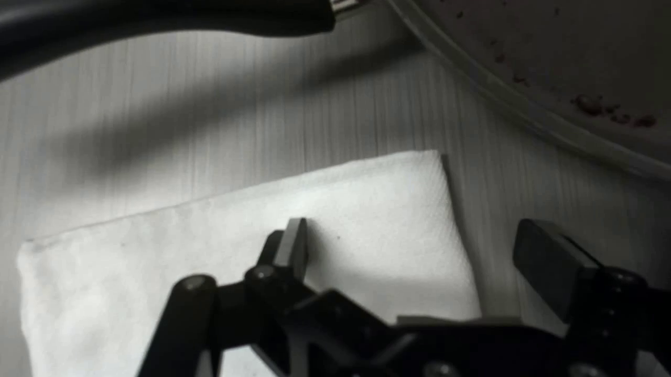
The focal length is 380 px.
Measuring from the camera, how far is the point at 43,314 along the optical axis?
176mm

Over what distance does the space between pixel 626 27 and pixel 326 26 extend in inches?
5.29

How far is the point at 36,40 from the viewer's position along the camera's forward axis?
11.1cm

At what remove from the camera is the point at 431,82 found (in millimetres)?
176

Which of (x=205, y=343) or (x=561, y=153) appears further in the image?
(x=561, y=153)

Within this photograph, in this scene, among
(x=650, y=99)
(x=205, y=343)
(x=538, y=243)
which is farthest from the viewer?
(x=650, y=99)

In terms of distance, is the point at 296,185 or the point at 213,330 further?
the point at 296,185

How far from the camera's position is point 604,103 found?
164 mm

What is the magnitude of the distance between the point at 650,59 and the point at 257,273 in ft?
0.609

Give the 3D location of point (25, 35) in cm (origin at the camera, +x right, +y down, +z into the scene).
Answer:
(-8.8, -4.4, 11.0)

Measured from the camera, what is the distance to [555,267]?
132 millimetres

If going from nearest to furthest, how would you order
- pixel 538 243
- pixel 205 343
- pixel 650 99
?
pixel 205 343 → pixel 538 243 → pixel 650 99

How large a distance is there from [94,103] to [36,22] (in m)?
0.087

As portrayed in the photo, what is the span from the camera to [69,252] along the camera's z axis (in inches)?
7.06

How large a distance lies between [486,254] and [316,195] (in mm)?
77

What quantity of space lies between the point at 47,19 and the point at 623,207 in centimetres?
21.6

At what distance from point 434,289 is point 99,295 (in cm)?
14.9

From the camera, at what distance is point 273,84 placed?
18.3 cm

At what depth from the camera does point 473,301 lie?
157 mm

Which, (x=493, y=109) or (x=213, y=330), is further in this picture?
(x=493, y=109)

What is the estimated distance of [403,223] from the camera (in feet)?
0.536

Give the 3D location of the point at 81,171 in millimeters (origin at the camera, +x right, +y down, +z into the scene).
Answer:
(-122, -9, 185)

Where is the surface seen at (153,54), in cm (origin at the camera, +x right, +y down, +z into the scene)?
(-9.0, -6.7, 19.1)
